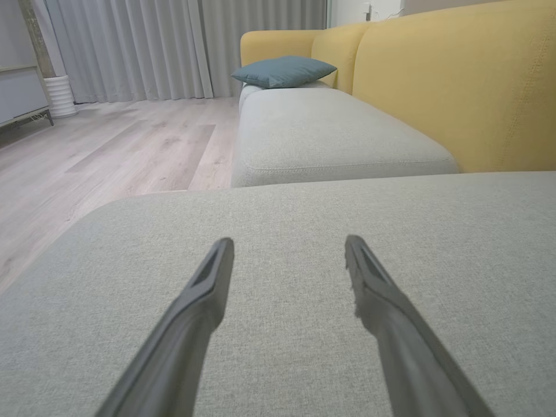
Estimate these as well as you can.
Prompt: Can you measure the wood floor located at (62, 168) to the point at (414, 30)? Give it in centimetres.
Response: Approx. 185 centimetres.

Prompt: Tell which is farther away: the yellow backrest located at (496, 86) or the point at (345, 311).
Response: The yellow backrest located at (496, 86).

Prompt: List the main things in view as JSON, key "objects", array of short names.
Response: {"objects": ["gripper fingers", "grey upholstered seat", "yellow sofa back", "blue cushion", "grey curtains", "wood-look floor", "white pot", "low cabinet"]}

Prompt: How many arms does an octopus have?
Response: An octopus has eight arms.

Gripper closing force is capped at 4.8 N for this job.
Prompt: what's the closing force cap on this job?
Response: 4.8 N

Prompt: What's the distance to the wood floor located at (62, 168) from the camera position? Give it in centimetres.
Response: Approx. 162 centimetres.

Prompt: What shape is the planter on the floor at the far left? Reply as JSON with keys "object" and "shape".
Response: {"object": "planter", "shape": "roughly cylindrical with horizontal ribs"}

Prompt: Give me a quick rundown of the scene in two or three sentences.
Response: The gripper is open just above a light grey upholstered surface with nothing between its fingers. Behind it is a sofa with grey seats, a yellow back and a cushion at the far end. Pale wood-look flooring runs along the left to grey curtains at the back.

